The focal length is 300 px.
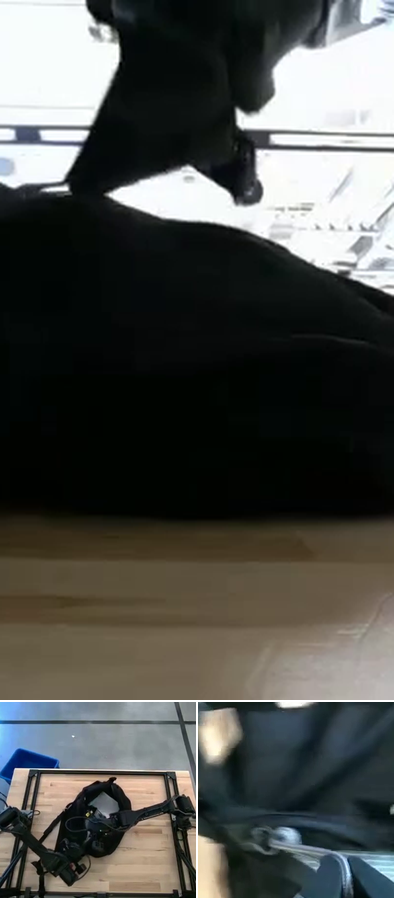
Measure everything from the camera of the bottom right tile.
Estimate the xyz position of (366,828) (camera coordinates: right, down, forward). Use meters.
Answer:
(0.061, 0.025, 0.251)

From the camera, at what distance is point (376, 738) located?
0.929 feet

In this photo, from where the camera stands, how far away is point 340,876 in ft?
0.277

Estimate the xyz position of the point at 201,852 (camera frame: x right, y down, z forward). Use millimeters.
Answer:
(-84, 47, 268)

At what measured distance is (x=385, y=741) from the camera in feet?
0.932

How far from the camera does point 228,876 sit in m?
0.264

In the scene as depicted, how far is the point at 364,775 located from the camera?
0.279 metres

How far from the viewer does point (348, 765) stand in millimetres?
283

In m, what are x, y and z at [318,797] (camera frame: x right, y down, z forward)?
(0.022, -0.002, 0.276)

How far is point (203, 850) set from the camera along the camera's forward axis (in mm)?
269

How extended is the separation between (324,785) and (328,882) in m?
0.204

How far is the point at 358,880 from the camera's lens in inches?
3.21

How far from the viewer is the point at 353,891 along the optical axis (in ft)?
0.279
